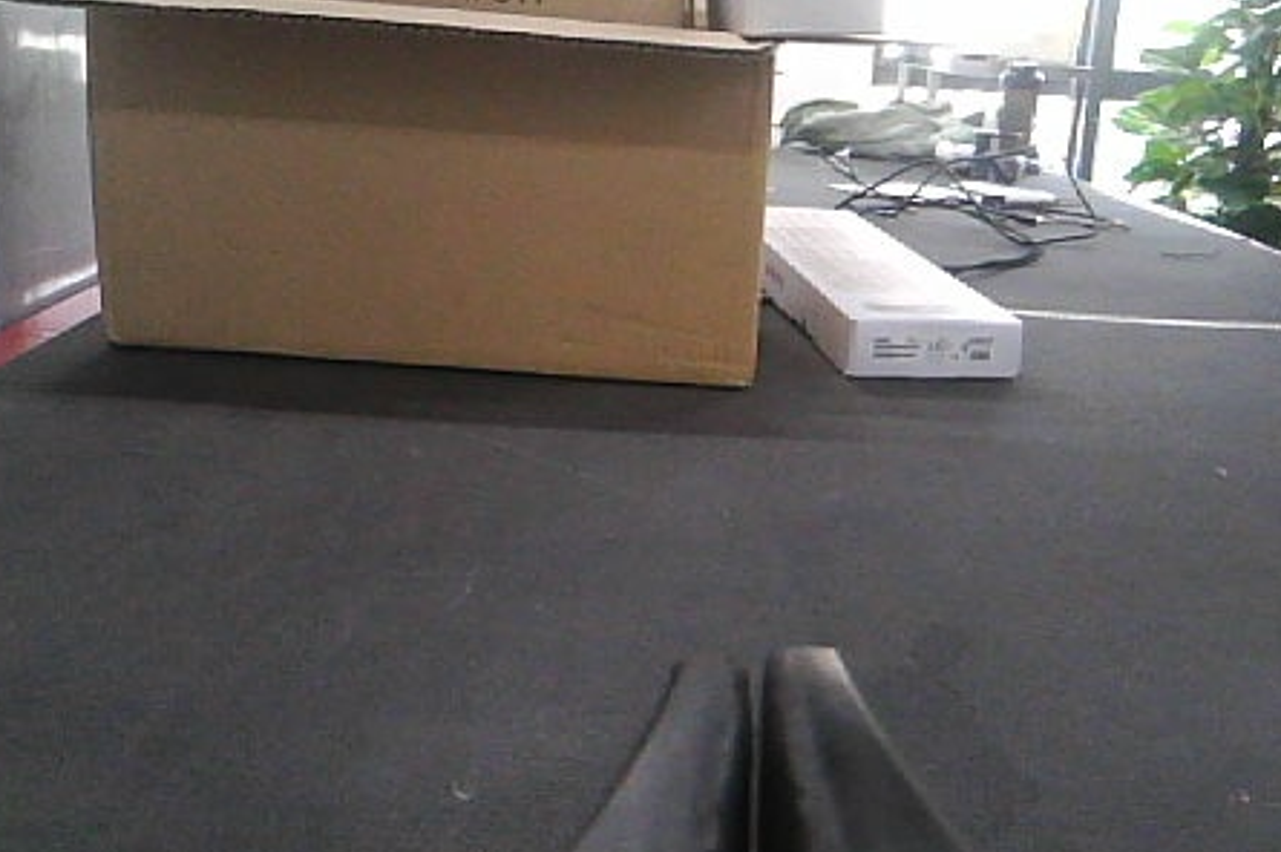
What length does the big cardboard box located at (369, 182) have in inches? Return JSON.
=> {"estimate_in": 17.3}
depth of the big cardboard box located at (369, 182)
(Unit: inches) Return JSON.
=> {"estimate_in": 37.2}
